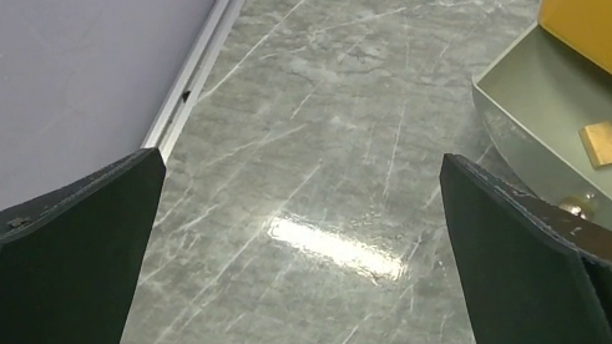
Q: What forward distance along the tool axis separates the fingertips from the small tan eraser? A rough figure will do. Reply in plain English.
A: To be level with the small tan eraser, the gripper must still advance 0.14 metres.
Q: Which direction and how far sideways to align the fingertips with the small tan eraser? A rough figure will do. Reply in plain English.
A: The left-right offset of the small tan eraser with respect to the end effector is 0.22 metres to the right.
